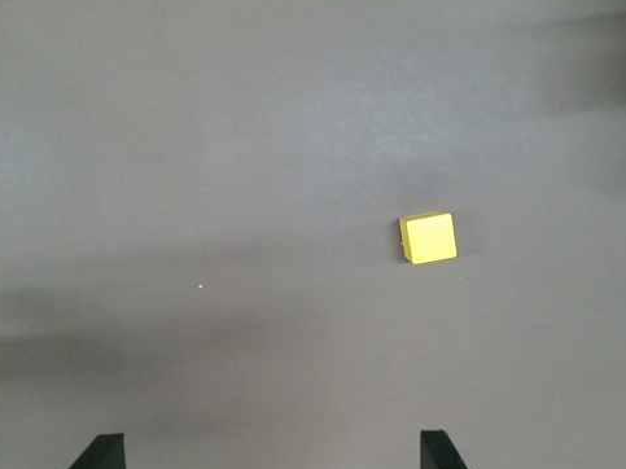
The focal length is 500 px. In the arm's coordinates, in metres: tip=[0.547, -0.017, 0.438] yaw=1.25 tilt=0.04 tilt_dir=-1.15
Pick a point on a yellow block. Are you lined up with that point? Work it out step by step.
Yellow block: at (428, 237)
Where the gripper would land: (304, 255)
Offset right in the picture ≈ 0.137 m
Offset up in the picture ≈ 0.025 m
Picture right, in the arm's axes = (cos(yaw), sin(yaw)) = (cos(1.25), sin(1.25)) = (0.315, 0.949)
Picture up, in the arm's axes = (-sin(yaw), cos(yaw)) = (-0.949, 0.315)
Move = offset right × picture right + offset up × picture up = 0.137 × (0.315, 0.949) + 0.025 × (-0.949, 0.315) = (0.019, 0.138) m
New position = tip + move = (0.547, -0.017) + (0.019, 0.138) = (0.566, 0.121) m
Distance to move = √(0.019² + 0.138²) = 0.139 m
Lined up (within 0.02 m)? 0.139 ≥ 0.02, so no
